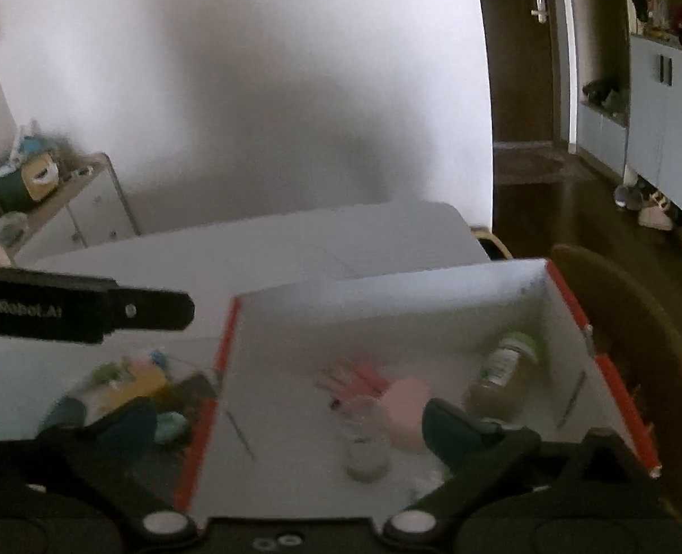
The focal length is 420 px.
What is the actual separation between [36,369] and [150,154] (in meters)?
0.97

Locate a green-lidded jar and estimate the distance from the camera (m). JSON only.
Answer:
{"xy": [503, 376], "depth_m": 0.313}

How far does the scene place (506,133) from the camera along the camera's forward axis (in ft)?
8.82

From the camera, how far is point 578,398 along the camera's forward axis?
0.27 meters

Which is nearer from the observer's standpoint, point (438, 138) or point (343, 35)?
point (343, 35)

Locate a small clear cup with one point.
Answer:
[365, 454]

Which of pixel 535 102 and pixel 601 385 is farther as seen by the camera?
pixel 535 102

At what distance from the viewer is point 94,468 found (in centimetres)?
6.4

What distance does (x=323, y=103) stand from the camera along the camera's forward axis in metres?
1.18

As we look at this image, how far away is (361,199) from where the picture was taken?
1369 mm

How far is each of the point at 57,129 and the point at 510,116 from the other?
2674mm

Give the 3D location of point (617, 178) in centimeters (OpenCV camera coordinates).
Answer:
(172.6, -62.8, 213.9)

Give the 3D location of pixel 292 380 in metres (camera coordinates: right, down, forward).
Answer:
(-0.046, 0.100, 0.394)

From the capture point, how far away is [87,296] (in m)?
0.12

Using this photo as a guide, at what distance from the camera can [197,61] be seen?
3.528 ft

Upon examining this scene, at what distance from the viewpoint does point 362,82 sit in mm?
1143

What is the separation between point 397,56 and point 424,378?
40.68 inches

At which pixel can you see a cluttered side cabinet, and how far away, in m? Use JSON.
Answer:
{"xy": [35, 190], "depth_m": 0.968}

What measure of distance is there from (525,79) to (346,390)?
287.0cm
